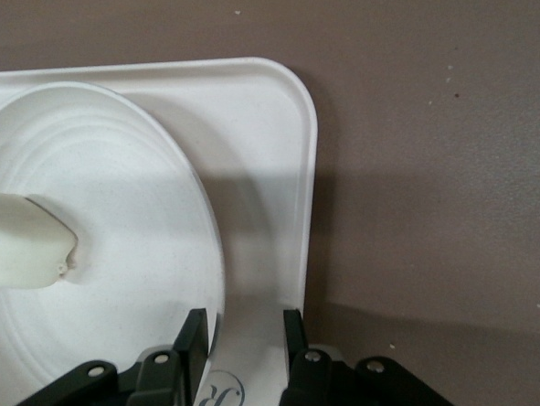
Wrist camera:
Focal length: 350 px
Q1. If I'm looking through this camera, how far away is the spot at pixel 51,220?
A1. ~209mm

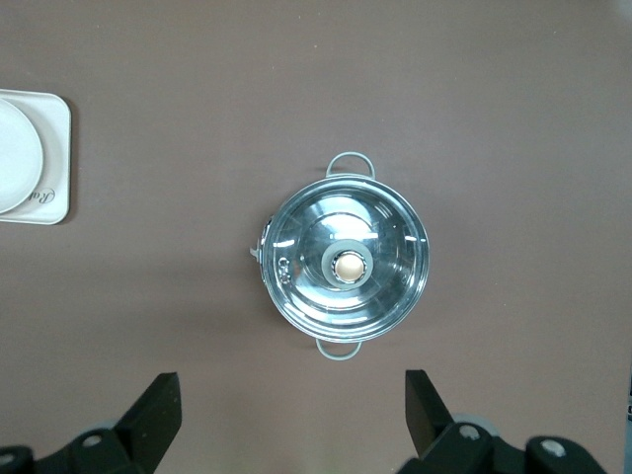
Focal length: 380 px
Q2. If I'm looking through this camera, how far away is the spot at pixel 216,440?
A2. ~706mm

